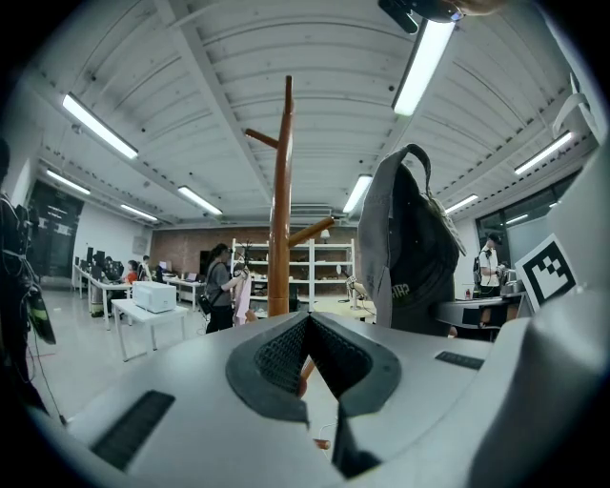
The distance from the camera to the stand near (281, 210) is 0.225 metres.
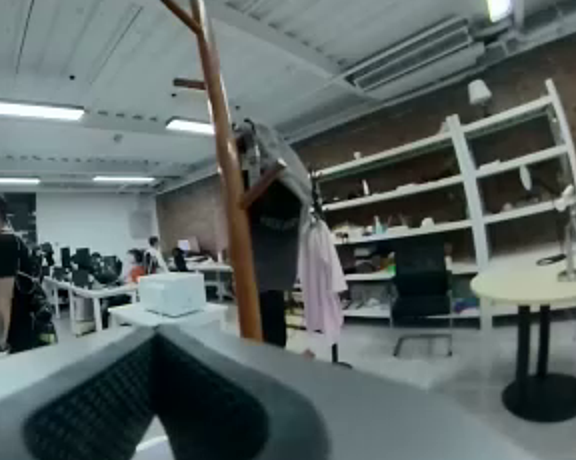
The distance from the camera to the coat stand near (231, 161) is 0.441 metres.
